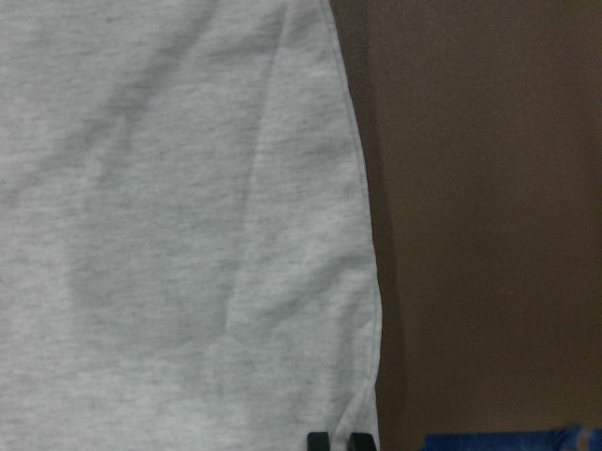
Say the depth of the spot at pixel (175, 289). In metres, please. roughly 0.155 metres
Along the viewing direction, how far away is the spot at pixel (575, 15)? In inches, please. roughly 6.1 inches
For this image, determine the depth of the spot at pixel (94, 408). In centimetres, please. roughly 15.7 centimetres
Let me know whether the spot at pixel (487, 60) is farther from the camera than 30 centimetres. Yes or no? no
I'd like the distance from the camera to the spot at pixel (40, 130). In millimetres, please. roughly 156 millimetres
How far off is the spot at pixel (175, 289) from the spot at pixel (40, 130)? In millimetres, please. roughly 75 millimetres
